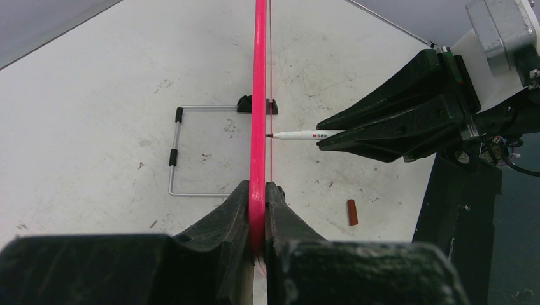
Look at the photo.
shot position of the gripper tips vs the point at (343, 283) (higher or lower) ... higher
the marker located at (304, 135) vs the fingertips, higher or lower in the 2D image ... higher
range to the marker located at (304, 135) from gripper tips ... 13 cm
